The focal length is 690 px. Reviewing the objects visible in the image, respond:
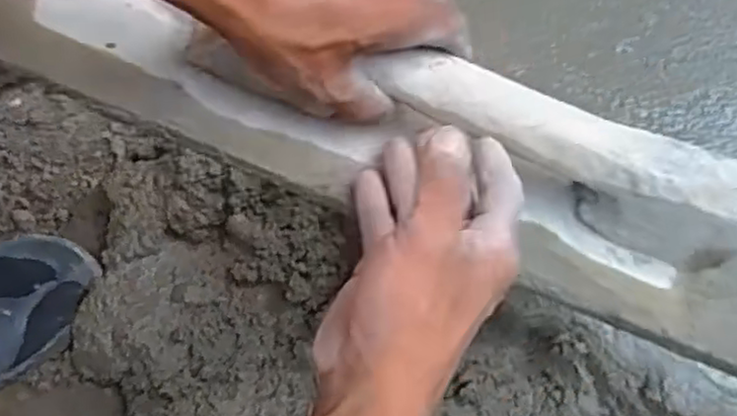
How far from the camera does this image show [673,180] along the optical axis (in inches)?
14.94

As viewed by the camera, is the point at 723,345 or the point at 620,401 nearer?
the point at 723,345

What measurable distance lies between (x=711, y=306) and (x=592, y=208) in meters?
0.092

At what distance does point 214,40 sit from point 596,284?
25.6 centimetres

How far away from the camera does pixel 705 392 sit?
0.577 m

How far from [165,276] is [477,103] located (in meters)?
0.365

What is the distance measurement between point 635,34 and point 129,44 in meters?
0.515

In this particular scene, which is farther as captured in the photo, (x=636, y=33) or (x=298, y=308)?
(x=636, y=33)

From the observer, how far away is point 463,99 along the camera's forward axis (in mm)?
369

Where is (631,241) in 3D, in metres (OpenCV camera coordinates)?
(0.155, 0.020, 0.414)

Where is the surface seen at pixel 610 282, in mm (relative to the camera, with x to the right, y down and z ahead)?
(139, 43, 403)

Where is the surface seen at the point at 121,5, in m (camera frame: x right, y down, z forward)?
(-0.143, -0.117, 0.393)

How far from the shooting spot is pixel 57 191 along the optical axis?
63.8 cm

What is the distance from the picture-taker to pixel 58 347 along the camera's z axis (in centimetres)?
58.8

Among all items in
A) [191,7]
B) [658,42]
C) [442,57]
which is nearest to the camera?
[191,7]

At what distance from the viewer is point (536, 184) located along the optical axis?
0.425 meters

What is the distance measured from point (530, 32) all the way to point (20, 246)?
52.9 centimetres

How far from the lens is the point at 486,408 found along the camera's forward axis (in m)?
0.599

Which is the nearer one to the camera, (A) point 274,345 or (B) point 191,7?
(B) point 191,7

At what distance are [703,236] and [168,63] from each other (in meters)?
0.322

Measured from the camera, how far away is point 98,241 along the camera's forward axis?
632mm

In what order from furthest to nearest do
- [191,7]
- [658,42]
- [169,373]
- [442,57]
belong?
[658,42] → [169,373] → [442,57] → [191,7]

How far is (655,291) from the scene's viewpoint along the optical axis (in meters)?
0.411
